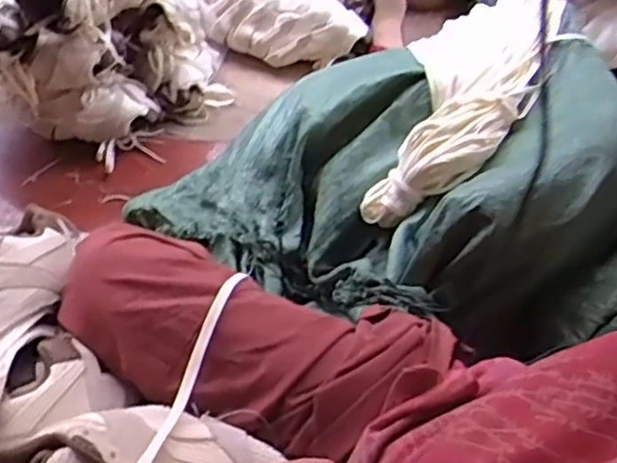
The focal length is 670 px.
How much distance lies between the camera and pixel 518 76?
93.1cm

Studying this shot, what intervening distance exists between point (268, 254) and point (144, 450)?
0.532m

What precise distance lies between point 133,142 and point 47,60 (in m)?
0.202

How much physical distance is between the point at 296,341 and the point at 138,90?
78.4cm

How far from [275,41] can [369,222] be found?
1.963ft

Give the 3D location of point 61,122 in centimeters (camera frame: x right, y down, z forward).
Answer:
(-41.7, -18.5, 112.0)

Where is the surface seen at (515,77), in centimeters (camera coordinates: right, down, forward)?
(28.9, -21.6, 93.1)

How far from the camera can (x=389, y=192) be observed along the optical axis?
905 millimetres

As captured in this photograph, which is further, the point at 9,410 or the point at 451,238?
the point at 451,238

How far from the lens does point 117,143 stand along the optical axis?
1.163 meters

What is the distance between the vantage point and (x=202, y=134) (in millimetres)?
1280

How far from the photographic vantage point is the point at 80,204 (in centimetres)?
111.2

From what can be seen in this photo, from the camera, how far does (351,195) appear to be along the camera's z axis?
953 mm

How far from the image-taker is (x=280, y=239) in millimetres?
959

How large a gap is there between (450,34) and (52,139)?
70.9 cm

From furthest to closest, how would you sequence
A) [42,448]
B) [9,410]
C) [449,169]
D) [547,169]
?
[449,169]
[547,169]
[9,410]
[42,448]

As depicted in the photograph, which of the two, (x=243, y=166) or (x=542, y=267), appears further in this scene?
(x=243, y=166)

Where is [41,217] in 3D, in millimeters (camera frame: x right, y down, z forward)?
(-245, -13, 609)

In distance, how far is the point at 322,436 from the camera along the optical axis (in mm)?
477

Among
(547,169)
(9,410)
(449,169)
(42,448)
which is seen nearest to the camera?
(42,448)

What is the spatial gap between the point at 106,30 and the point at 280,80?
0.439m

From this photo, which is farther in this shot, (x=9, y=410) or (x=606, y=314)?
(x=606, y=314)

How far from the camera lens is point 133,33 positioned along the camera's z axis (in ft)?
3.694
